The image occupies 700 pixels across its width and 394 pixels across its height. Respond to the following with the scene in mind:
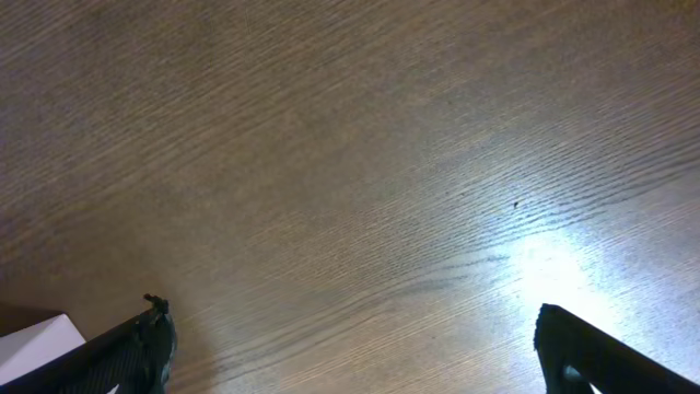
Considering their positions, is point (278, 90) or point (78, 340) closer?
point (278, 90)

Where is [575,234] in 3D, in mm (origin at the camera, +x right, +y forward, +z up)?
(171, 263, -29)

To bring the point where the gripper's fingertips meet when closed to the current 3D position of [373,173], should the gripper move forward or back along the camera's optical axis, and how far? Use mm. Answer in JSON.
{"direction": "forward", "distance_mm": 149}

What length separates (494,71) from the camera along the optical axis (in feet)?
0.746

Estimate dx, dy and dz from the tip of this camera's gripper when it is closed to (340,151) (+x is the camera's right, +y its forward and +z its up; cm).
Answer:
(-0.4, 14.4, 6.4)

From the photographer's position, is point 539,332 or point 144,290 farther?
point 144,290

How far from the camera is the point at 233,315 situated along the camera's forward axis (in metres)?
0.272

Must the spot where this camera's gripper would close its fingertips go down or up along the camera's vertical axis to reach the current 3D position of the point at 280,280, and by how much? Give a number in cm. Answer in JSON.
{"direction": "down", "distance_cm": 2.9}

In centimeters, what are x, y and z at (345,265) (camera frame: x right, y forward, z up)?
(-0.1, 26.3, -5.2)

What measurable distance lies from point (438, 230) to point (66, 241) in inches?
10.49

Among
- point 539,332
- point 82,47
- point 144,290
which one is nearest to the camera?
point 539,332

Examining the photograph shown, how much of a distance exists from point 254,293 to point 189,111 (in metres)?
0.138

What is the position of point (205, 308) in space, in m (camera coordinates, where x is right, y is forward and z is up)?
(-0.108, 0.269, -0.086)

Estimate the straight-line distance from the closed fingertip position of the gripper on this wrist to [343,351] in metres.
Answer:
0.211

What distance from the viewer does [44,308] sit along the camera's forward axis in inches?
10.43

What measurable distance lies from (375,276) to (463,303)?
0.074 metres

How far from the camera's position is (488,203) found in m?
0.253

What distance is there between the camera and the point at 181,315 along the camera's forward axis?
271 mm

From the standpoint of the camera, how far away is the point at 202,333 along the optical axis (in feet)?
0.905

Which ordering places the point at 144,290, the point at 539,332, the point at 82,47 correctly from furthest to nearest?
the point at 144,290 → the point at 82,47 → the point at 539,332

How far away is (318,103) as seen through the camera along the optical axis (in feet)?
0.753

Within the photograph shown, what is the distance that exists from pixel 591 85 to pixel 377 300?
0.688 feet

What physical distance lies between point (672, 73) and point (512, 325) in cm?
20.8

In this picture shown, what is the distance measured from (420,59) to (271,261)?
0.564ft

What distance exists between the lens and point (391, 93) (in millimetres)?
229

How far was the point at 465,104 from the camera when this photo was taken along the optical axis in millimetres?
233
